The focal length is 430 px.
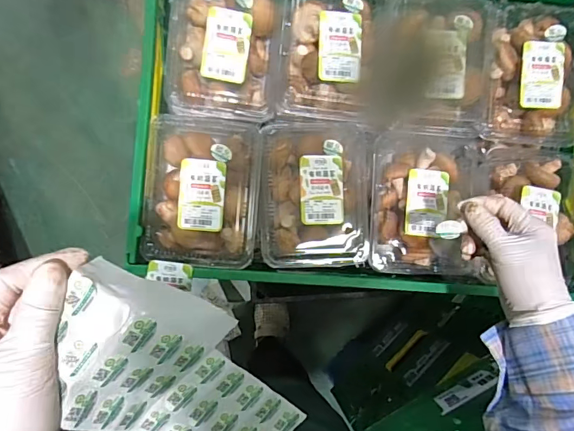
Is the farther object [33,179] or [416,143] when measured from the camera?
[33,179]

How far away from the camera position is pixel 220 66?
50.7 cm

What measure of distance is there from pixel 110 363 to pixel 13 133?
123.9 centimetres

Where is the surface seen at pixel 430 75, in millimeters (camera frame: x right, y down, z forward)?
(176, -169, 538)

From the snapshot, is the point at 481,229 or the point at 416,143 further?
the point at 416,143

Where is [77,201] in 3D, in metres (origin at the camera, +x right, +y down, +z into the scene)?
(-0.606, -0.036, 1.248)

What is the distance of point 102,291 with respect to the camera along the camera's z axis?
0.245 metres

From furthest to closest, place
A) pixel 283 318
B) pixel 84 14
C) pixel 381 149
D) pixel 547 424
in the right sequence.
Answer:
pixel 84 14
pixel 283 318
pixel 381 149
pixel 547 424

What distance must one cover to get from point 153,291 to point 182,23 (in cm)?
40.7

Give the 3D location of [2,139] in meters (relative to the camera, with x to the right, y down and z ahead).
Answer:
(-0.807, -0.211, 1.238)

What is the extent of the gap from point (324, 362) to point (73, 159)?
37.35 inches

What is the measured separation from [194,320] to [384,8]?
0.462 m

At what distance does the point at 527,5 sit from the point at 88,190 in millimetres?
1135

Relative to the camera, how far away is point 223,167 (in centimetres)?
49.2

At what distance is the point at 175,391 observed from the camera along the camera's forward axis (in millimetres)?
285

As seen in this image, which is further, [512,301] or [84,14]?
[84,14]

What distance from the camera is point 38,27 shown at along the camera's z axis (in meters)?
1.213

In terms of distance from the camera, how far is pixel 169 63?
21.61 inches

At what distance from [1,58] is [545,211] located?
4.479ft

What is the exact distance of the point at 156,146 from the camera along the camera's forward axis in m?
0.547

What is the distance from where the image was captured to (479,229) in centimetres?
39.5

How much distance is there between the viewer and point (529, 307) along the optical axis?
0.353 metres

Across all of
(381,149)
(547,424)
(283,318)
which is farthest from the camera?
(283,318)
